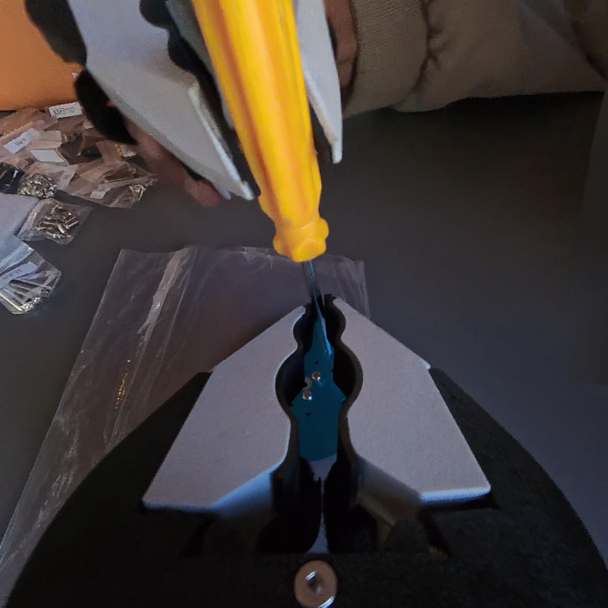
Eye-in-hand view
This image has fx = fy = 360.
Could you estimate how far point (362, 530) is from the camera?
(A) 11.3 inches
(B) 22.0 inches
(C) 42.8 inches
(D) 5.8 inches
(D)

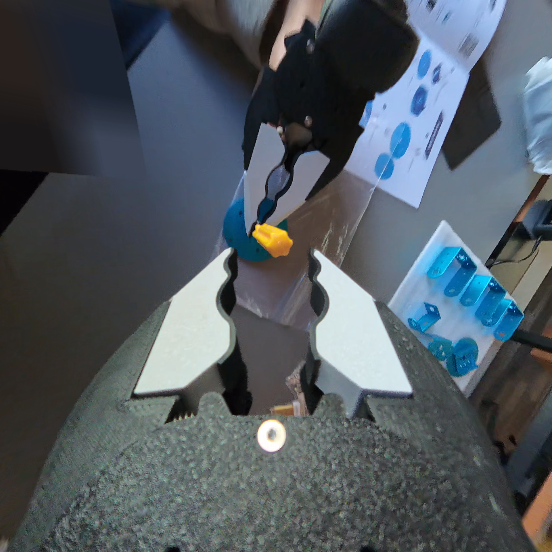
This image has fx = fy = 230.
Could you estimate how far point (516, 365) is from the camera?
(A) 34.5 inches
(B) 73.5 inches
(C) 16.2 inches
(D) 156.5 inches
(B)

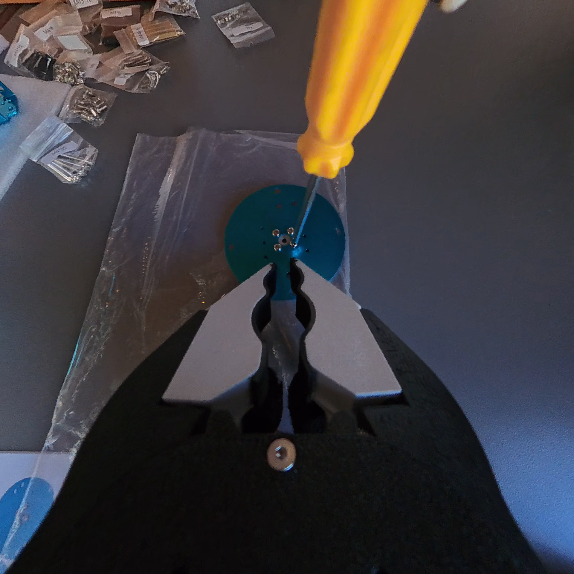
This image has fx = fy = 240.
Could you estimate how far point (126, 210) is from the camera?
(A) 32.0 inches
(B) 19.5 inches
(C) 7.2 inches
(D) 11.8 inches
(C)

